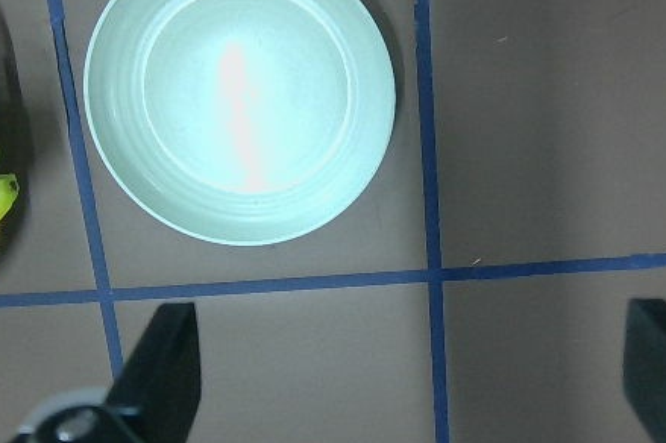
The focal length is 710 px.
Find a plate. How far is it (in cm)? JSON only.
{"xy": [241, 78], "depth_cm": 46.3}
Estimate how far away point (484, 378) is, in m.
0.524
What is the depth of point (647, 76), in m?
0.465
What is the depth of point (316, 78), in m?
0.461
